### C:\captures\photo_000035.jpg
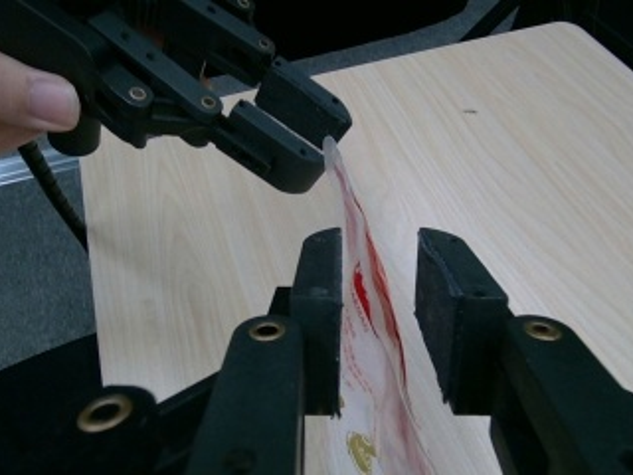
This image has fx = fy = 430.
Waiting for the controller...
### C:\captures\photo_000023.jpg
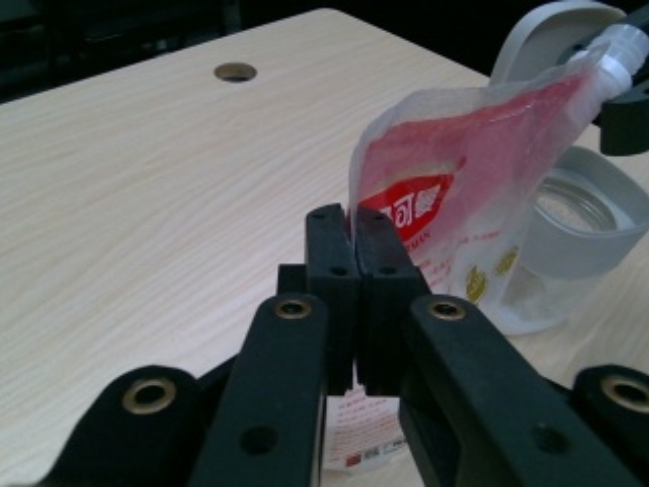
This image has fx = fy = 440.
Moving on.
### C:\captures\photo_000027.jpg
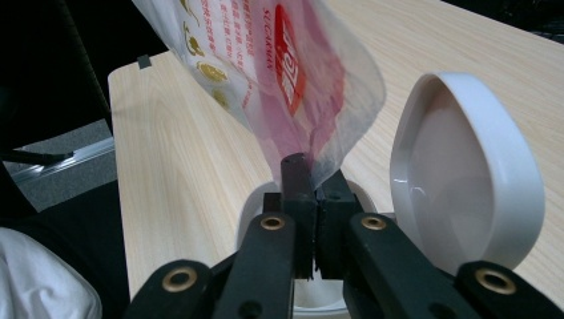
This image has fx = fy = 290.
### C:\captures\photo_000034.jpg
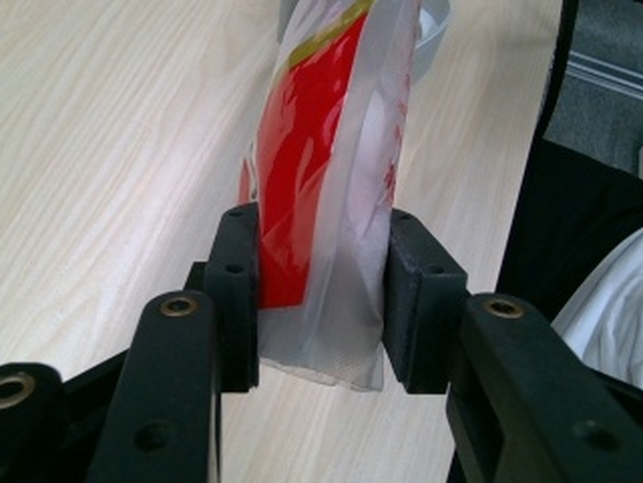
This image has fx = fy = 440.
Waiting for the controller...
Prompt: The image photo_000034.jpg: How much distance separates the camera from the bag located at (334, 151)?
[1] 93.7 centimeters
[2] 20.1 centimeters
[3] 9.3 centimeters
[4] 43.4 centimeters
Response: 3

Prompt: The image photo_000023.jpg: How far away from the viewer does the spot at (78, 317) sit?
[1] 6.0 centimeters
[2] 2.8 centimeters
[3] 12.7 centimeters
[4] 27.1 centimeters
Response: 4

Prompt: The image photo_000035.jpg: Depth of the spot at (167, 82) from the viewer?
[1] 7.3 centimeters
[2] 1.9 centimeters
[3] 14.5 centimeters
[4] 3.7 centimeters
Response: 3

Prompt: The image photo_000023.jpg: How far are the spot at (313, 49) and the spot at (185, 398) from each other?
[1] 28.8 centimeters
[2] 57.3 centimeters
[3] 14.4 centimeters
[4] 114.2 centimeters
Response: 2

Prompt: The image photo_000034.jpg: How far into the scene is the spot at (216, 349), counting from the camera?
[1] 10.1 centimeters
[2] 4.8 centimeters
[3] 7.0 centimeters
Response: 3

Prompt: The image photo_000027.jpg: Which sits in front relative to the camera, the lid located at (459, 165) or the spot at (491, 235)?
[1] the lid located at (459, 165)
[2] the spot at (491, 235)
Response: 2

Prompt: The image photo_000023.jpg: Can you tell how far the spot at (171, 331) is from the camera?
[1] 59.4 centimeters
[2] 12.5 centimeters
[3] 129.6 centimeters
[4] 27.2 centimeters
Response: 4

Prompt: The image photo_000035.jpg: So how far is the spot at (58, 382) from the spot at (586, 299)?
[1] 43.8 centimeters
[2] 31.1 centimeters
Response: 1

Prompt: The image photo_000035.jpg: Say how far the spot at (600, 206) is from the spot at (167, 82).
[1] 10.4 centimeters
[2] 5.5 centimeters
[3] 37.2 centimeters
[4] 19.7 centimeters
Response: 3

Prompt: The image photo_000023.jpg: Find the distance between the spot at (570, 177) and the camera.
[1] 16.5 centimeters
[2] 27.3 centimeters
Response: 2

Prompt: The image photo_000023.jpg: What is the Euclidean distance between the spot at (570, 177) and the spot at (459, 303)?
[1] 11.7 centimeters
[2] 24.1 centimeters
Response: 2

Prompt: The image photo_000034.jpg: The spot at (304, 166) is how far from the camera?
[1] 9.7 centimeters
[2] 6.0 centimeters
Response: 1

